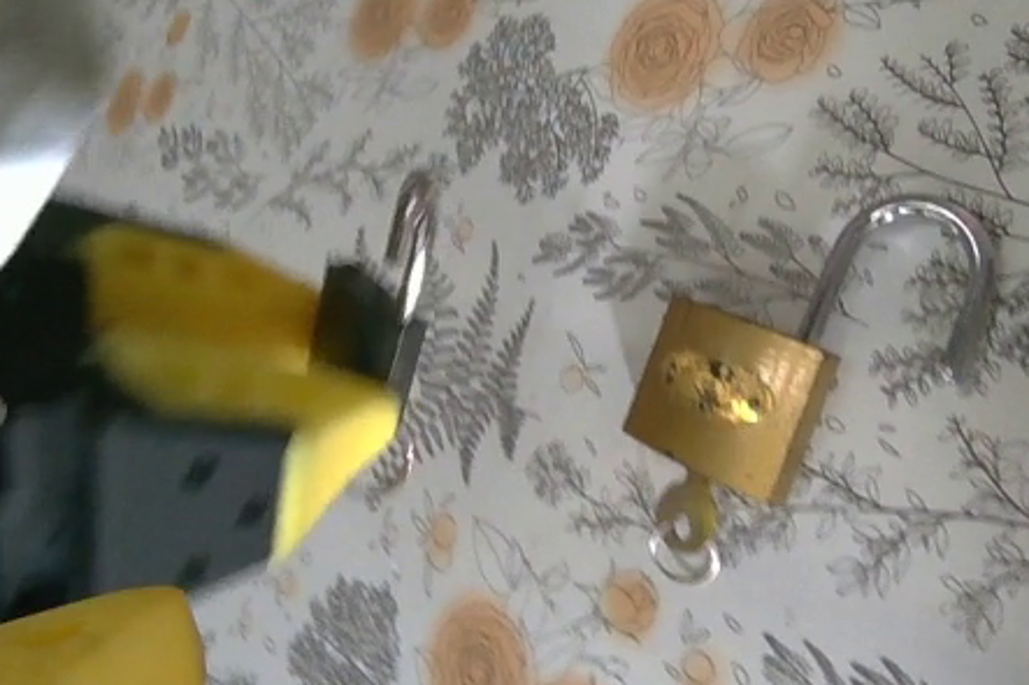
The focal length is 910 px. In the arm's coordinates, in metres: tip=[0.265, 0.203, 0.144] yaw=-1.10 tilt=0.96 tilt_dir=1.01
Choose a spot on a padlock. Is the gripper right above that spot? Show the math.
Padlock: pixel (728, 400)
Going straight down, the gripper lands at: (974, 606)
Gap right in the picture ≈ -0.046 m
Gap up in the picture ≈ 0.048 m
Picture right, in the arm's axes = (cos(yaw), sin(yaw)) = (cos(-1.10), sin(-1.10)) = (0.454, -0.891)
Picture up, in the arm's axes = (-sin(yaw), cos(yaw)) = (0.891, 0.454)
Move = gap right × picture right + gap up × picture up = -0.046 × (0.454, -0.891) + 0.048 × (0.891, 0.454) = (0.022, 0.063) m
Goal = tip + move = (0.265, 0.203) + (0.022, 0.063) = (0.287, 0.266) m
Length of the move = √(0.022² + 0.063²) = 0.067 m
Lined up (within 0.02 m)? 0.067 ≥ 0.02, so no
